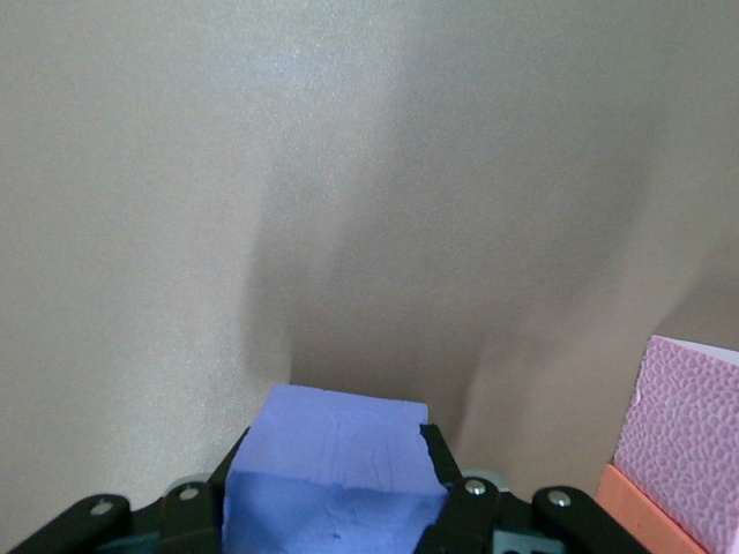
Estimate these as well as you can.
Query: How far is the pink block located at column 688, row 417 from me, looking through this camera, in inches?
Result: 6.4
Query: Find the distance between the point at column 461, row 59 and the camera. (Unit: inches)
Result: 6.7
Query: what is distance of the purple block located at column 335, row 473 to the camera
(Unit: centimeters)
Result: 12.2
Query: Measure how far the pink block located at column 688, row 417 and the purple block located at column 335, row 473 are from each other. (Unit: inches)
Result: 5.2
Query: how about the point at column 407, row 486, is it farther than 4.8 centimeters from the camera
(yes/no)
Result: Yes
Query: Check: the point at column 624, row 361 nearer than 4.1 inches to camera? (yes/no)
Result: No
